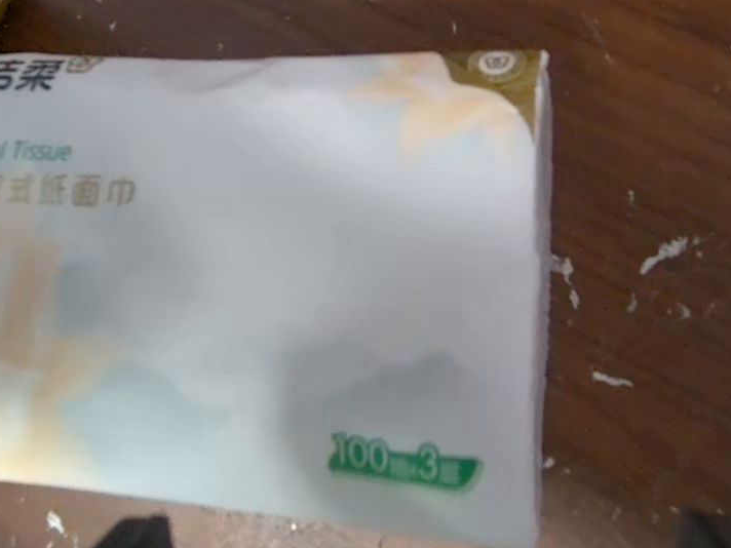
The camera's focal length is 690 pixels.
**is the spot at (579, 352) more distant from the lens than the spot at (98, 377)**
Yes.

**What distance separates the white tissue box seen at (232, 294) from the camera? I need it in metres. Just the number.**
0.141

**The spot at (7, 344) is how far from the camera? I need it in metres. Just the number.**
0.150

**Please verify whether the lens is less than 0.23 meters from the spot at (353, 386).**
Yes.

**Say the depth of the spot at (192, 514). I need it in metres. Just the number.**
0.206

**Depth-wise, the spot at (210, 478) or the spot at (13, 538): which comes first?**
spot at (210, 478)

